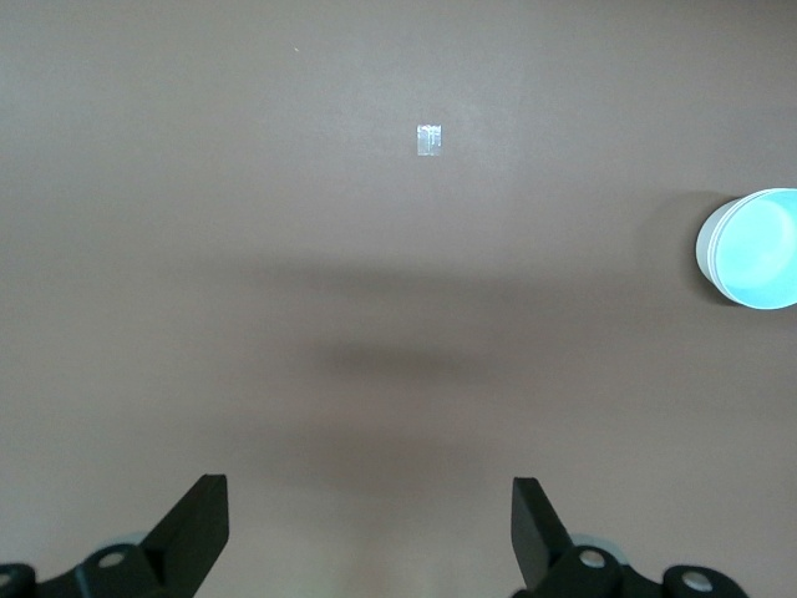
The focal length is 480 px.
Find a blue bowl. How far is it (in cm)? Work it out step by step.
Location: (759, 248)
Edges: (745, 196), (745, 305)
Apparent span = 305 - 196 = 109 px
True span ~ 11.2 cm
Depth = focal length * true span / apparent span = 480 * 11.2 / 109 = 49.3 cm
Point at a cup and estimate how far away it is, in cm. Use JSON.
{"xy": [705, 253], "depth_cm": 49.6}
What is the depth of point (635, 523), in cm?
59.4
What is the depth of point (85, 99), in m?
0.496
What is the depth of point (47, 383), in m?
0.573
